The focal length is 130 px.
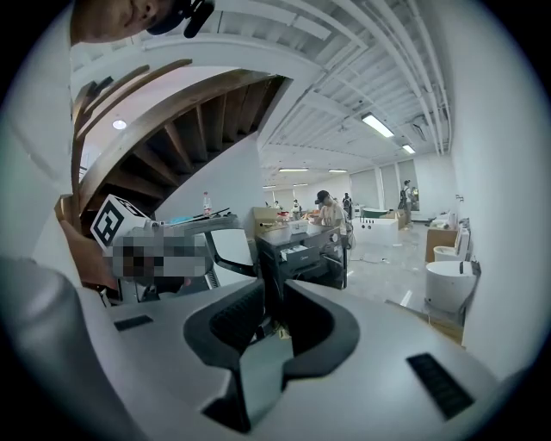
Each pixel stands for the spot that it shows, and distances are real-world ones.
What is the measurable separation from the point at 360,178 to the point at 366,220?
2988 millimetres

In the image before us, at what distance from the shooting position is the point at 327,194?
188.6 centimetres

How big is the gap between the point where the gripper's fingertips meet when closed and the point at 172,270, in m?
0.132

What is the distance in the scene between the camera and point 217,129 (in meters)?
1.249

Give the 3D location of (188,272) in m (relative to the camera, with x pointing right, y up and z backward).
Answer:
(-0.118, -0.073, -0.148)

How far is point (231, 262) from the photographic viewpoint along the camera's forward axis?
2.516 ft

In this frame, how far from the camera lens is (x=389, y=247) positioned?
2.563 m

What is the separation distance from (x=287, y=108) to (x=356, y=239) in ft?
12.058

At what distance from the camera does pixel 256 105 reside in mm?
1290

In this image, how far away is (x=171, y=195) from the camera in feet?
5.133

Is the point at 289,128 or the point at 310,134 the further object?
the point at 310,134

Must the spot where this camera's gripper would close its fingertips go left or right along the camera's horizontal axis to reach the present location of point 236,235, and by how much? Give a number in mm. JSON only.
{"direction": "left", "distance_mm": 253}

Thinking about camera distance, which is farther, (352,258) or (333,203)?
(352,258)

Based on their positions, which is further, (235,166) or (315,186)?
(315,186)

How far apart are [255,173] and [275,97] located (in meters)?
1.200

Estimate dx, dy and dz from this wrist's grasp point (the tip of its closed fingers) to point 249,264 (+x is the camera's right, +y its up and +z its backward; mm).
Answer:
(-183, -277, -774)

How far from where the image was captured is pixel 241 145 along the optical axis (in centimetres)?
199.0

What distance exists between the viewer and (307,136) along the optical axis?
265.9 cm

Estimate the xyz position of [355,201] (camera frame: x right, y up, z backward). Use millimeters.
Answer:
(3740, 802, -5499)

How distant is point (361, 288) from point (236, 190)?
7.997ft

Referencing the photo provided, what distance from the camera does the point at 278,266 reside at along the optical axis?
0.796 m

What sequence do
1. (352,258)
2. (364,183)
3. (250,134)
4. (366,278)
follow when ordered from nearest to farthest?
(366,278) < (250,134) < (352,258) < (364,183)

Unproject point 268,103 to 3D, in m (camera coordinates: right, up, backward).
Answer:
(-0.108, 1.583, -1.452)

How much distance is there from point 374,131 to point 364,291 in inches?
118.25

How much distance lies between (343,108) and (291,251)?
89.81 inches

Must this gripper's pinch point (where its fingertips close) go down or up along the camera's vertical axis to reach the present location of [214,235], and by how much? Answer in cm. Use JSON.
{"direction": "down", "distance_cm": 4.8}

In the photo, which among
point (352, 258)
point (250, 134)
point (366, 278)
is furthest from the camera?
point (352, 258)
